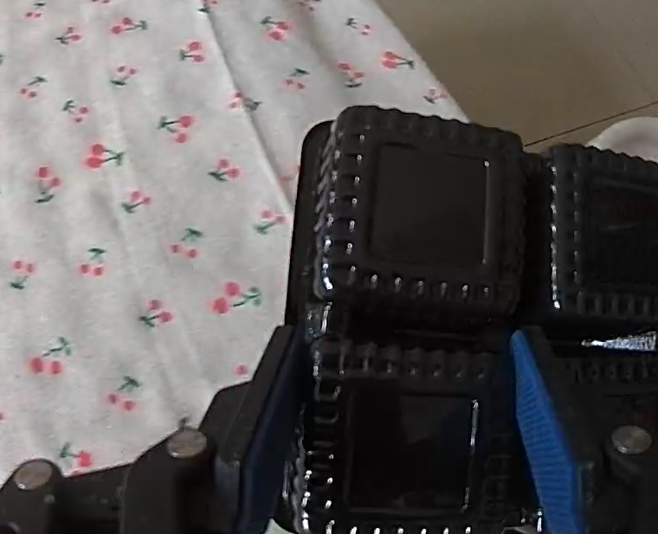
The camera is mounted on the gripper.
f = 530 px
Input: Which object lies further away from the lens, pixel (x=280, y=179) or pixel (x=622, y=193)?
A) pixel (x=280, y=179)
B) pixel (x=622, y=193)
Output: A)
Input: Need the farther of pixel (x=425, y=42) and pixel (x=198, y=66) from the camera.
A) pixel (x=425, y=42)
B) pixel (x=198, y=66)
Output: A)
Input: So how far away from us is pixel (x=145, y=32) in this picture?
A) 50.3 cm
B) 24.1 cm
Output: B)
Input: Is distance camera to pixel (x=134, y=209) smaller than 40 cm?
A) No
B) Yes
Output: B)
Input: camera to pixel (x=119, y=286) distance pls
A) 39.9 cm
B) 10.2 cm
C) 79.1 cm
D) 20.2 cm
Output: D)
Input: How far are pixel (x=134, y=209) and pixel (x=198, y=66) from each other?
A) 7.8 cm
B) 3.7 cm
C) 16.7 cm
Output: A)
